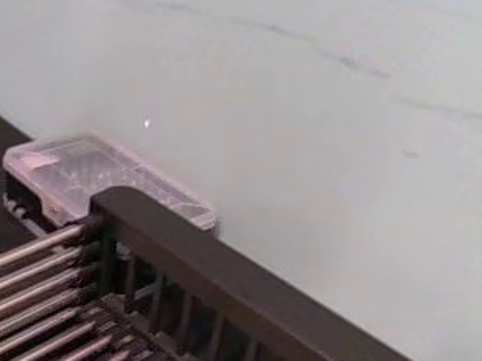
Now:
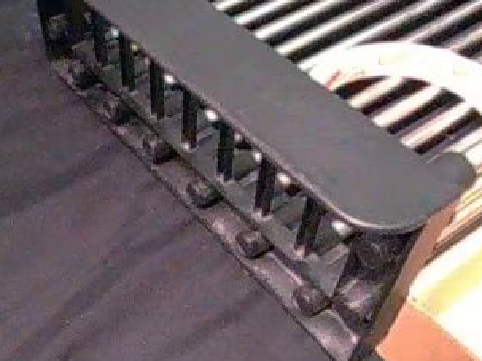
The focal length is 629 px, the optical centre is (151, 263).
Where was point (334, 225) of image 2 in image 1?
out of view
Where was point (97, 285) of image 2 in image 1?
out of view
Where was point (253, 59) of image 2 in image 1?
out of view
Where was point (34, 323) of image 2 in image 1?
out of view
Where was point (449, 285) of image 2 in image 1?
out of view
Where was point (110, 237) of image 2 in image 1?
out of view
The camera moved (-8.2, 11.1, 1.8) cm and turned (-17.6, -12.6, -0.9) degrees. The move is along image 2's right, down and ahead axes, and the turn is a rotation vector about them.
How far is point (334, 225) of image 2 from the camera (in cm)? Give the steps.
In image 1: out of view, so can't triangulate
Depth ≈ 23.5 cm
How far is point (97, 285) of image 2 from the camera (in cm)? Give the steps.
In image 1: out of view, so can't triangulate
Depth ≈ 24.4 cm
